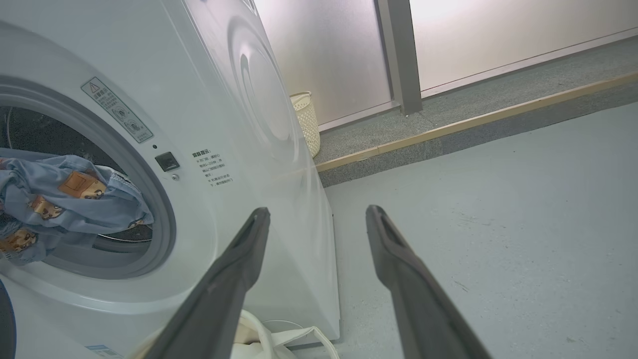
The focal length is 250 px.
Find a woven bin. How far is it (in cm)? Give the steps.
Position in the image: (307, 119)
Edges: (299, 92), (314, 156)
Span in the image = √((314 - 299)² + (156 - 92)²) = 66 px
Real span ≈ 26.5 cm
Distance = focal length · real span / span in the image = 250 · 26.5 / 66 = 100.4 cm
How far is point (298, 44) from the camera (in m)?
1.034
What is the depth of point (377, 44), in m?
1.037
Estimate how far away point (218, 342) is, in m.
0.061
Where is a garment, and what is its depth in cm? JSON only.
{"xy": [64, 199], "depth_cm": 29.1}
